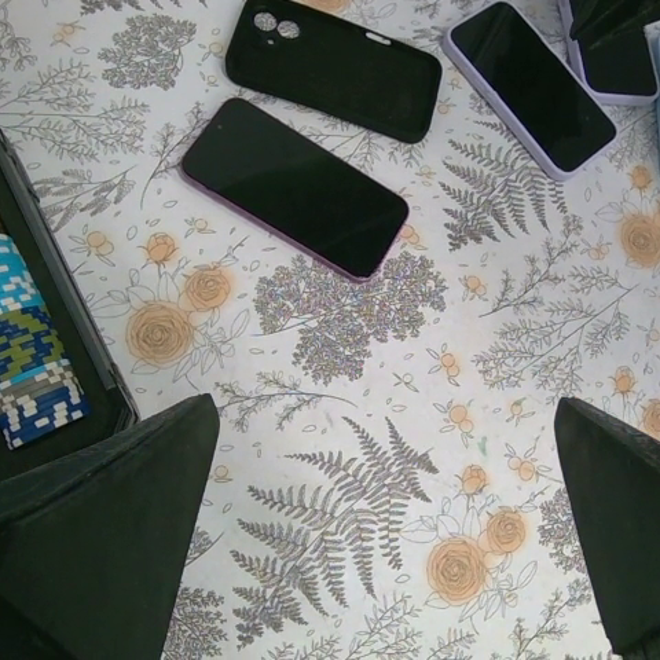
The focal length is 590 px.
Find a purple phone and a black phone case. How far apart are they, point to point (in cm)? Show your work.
Purple phone: pixel (516, 72), depth ≈ 46.1 cm
Black phone case: pixel (338, 69), depth ≈ 43.0 cm
Gap in the image plane ≈ 13.7 cm
Depth gap = 46.1 - 43.0 = 3.1 cm
Straight-line distance = sqrt(gap in the image plane^2 + depth gap^2) = sqrt(13.7^2 + 3.1^2) = 14.0 cm
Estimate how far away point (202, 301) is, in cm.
37.4
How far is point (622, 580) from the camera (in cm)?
10.7
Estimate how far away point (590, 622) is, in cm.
38.7
